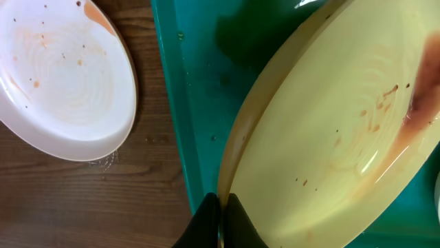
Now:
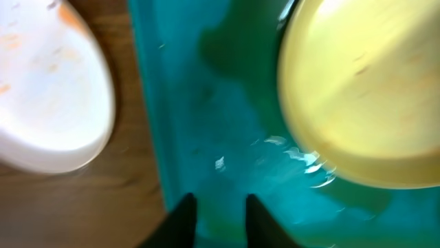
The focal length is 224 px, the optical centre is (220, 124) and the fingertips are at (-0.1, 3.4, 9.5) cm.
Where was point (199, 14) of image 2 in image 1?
[216, 2]
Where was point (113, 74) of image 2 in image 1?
[135, 66]
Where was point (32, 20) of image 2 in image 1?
[61, 18]
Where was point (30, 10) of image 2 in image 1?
[59, 9]
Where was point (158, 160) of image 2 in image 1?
[179, 150]
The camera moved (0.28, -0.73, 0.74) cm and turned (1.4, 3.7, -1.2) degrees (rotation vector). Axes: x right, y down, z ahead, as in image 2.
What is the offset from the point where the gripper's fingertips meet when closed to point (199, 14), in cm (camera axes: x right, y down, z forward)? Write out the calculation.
Same point in image 1: (216, 2)
Lens distortion: small
Without the rotation = (216, 2) rotated by (-1.4, -3.7, 1.2) degrees = (204, 8)
Disparity in y = 8 - 14 = -6 px, too small to triangulate
Depth by eye ~ 16.9 cm
Right of the camera = (x - centre x) * depth / focal length = (199 - 220) * 16.9 / 224 = -1.6 cm
Down from the camera = (y - centre y) * depth / focal length = (14 - 124) * 16.9 / 224 = -8.3 cm
Offset = (right, down, depth) - fingertips = (-1.6, -8.3, 16.9) - (-0.1, 3.4, 9.5) = (-1.5, -11.7, 7.4) cm
If I closed now, would that point be between the fingertips? no
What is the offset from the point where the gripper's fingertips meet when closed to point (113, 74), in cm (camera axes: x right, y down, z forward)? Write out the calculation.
Same point in image 1: (135, 66)
Lens distortion: small
Without the rotation = (135, 66) rotated by (-1.4, -3.7, 1.2) degrees = (120, 68)
Disparity in x = 120 - 113 = 7 px, too small to triangulate
Depth by eye ~ 20.2 cm
Right of the camera = (x - centre x) * depth / focal length = (113 - 220) * 20.2 / 224 = -9.6 cm
Down from the camera = (y - centre y) * depth / focal length = (74 - 124) * 20.2 / 224 = -4.5 cm
Offset = (right, down, depth) - fingertips = (-9.6, -4.5, 20.2) - (-0.1, 3.4, 9.5) = (-9.5, -7.9, 10.7) cm
If I closed now, would that point be between the fingertips? no
